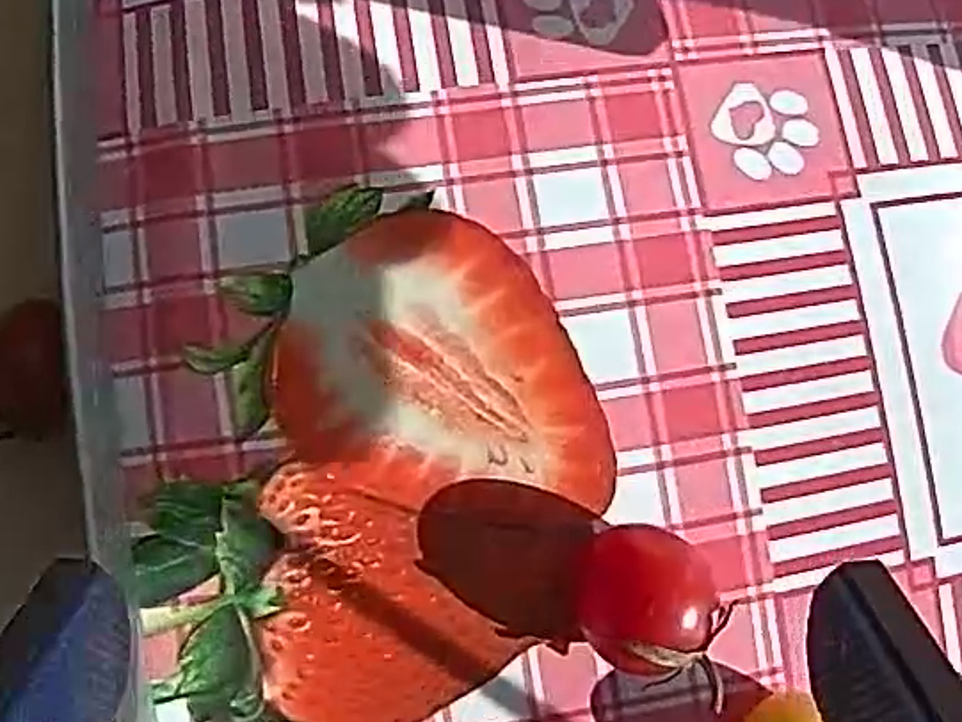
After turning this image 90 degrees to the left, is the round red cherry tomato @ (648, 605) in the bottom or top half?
Top
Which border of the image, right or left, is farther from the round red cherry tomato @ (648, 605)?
Left
